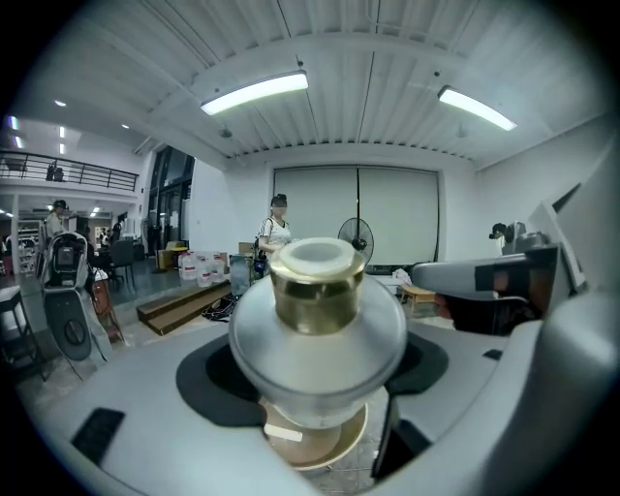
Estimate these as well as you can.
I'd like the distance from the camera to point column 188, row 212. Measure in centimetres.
~344.4 cm
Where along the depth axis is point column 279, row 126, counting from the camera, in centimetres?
~188.0 cm
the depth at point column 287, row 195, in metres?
~2.861 m
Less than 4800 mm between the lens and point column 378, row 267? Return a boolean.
true
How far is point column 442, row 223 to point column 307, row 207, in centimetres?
~275.5 cm
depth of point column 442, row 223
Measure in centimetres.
~235.1 cm
